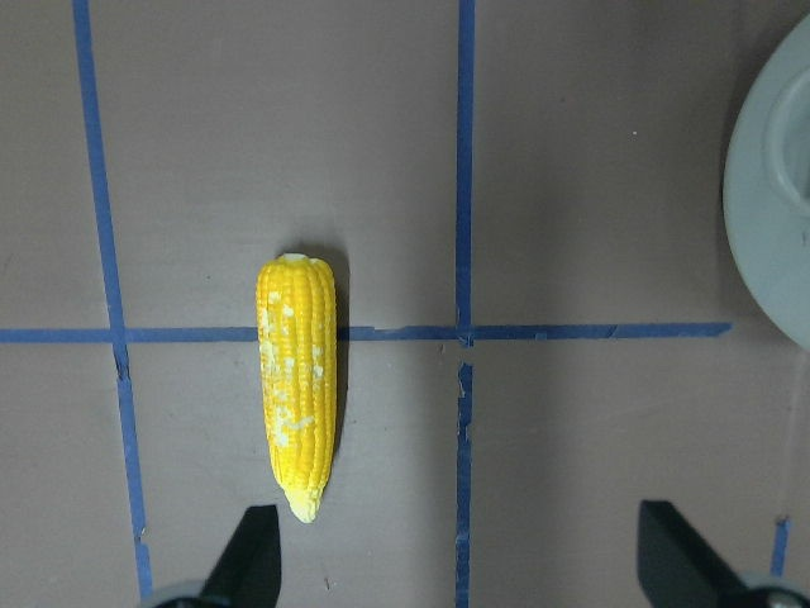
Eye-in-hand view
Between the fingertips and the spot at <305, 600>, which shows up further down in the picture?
the spot at <305, 600>
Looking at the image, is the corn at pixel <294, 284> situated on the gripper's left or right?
left
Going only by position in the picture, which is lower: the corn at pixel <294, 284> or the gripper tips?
the gripper tips
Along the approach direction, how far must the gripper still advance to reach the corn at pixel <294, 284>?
0.176 m
